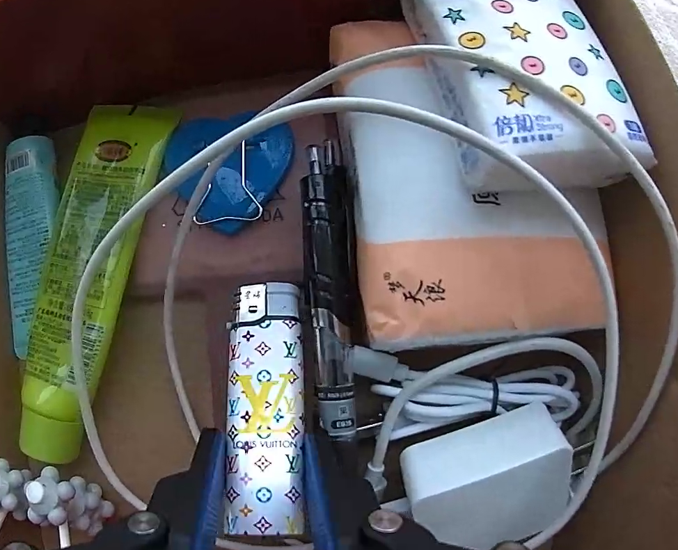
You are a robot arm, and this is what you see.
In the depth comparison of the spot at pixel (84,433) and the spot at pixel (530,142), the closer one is the spot at pixel (530,142).
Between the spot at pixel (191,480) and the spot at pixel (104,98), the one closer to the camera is the spot at pixel (191,480).
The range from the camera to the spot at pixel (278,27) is 14.9cm.
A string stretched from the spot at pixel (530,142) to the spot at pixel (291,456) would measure 10.9cm.
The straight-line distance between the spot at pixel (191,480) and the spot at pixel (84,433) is 11.4cm.
